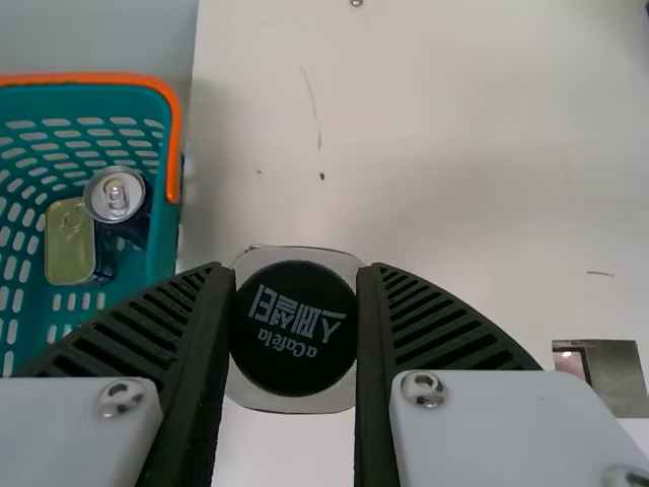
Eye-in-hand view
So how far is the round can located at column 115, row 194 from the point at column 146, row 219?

1.3 inches

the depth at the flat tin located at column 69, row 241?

17.4 inches

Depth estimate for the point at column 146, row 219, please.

14.1 inches

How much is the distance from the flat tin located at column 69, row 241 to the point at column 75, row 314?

3.6 inches

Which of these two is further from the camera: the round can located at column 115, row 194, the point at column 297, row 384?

The round can located at column 115, row 194

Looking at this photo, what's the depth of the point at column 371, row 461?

2.4 inches

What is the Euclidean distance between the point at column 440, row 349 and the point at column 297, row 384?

1.8 inches

